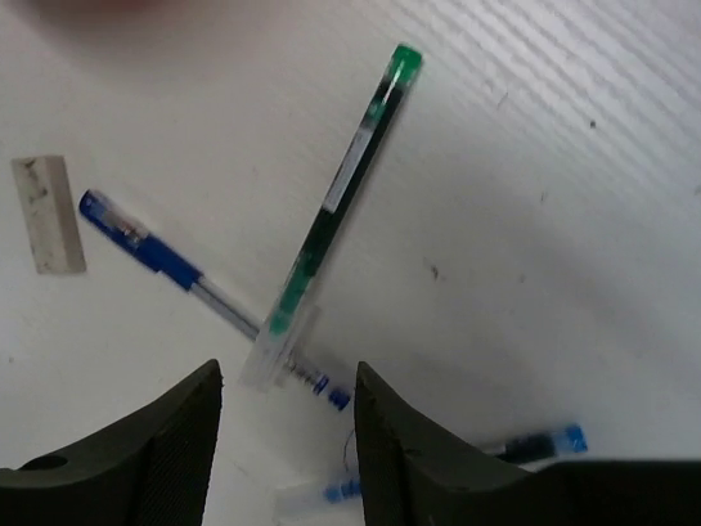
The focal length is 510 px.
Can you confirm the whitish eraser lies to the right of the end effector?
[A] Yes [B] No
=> [B]
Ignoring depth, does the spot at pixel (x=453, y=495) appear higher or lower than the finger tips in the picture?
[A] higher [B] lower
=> [B]
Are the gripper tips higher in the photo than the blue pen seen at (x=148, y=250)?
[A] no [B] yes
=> [A]
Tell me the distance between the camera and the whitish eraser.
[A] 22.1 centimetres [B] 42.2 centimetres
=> [A]
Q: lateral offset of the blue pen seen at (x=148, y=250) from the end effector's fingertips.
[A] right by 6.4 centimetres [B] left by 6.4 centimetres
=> [B]
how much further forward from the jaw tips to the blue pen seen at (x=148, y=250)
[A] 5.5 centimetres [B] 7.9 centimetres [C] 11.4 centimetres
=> [B]
